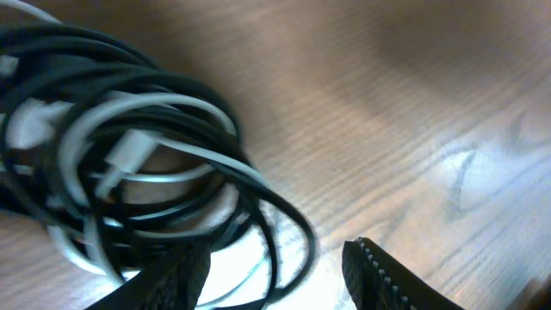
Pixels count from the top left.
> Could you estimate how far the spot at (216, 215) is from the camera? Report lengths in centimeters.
14.2cm
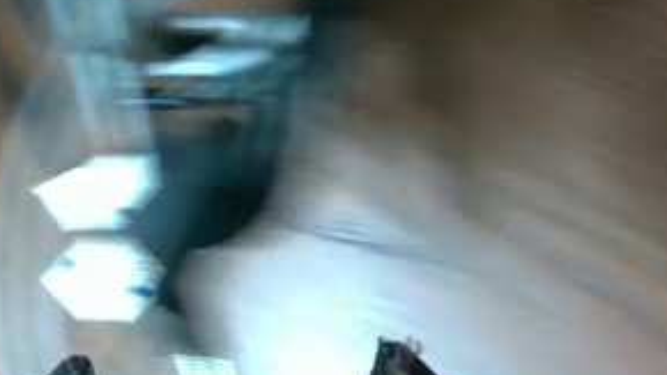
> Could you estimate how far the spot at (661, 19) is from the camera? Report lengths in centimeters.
18.4cm
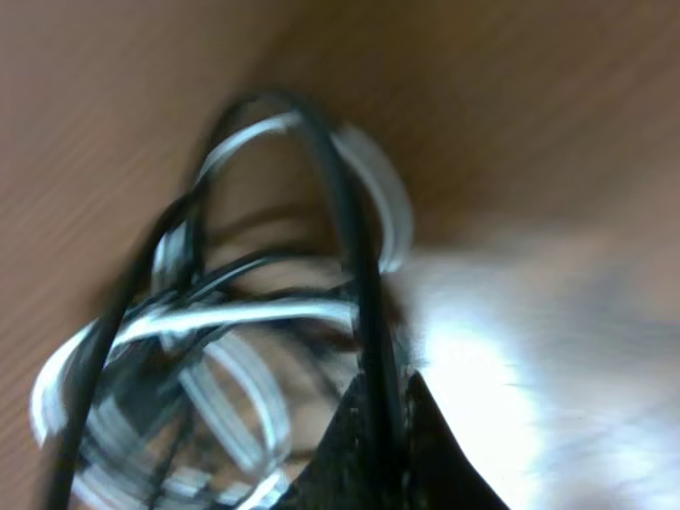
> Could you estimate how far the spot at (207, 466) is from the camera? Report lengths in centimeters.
16.8cm
